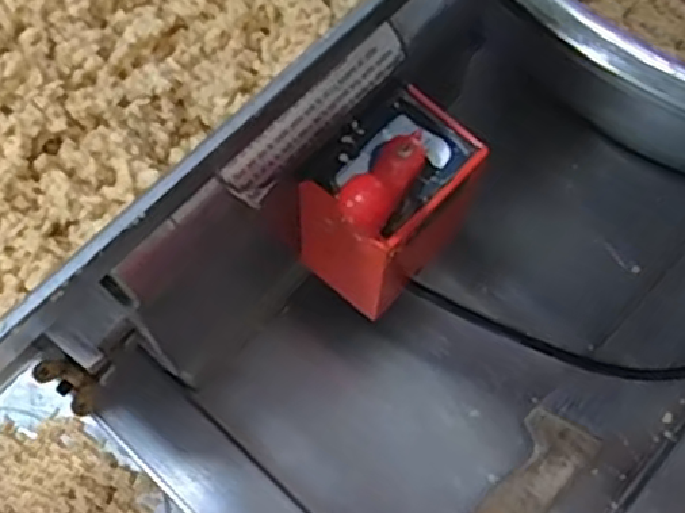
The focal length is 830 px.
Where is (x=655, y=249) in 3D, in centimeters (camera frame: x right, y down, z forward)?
(22.0, -0.5, 59.4)

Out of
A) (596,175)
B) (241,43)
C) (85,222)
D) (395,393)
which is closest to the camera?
(85,222)

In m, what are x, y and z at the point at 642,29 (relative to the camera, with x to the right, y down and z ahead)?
(0.188, -0.143, 0.529)

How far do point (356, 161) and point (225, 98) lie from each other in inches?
3.77

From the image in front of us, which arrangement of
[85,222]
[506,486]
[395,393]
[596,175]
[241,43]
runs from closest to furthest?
[85,222] < [241,43] < [506,486] < [395,393] < [596,175]

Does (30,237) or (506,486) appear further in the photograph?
(506,486)

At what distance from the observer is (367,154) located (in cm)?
40.4

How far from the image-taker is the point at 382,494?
522 mm

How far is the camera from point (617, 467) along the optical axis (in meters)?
0.53

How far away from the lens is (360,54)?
400mm

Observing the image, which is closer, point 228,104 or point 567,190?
point 228,104

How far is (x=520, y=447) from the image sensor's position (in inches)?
20.90

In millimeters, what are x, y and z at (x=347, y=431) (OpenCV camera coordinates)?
(3, 112, 538)

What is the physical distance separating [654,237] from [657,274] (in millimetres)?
28

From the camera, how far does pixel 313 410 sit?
0.54 m

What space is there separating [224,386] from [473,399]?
0.16 meters

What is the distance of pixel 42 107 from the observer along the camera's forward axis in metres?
0.29

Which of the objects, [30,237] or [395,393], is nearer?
[30,237]

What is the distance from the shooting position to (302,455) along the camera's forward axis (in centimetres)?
52.7

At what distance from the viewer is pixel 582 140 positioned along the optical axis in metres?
0.60

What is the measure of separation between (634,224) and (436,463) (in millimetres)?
223

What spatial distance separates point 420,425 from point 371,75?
243 mm

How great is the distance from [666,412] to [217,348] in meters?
0.30
